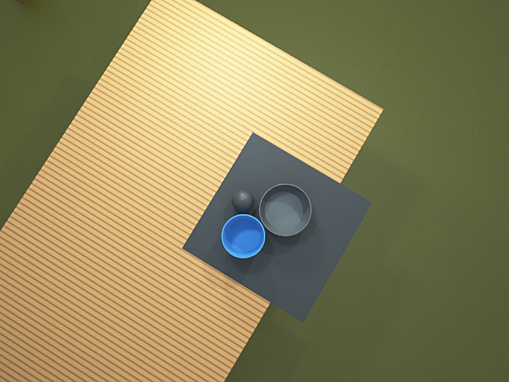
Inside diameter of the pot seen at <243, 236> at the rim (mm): 121
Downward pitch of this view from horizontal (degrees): 85
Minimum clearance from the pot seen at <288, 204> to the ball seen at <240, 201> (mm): 19
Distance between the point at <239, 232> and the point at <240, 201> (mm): 112
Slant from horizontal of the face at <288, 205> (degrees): 0
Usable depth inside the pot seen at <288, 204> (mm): 61
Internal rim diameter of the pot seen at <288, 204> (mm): 153
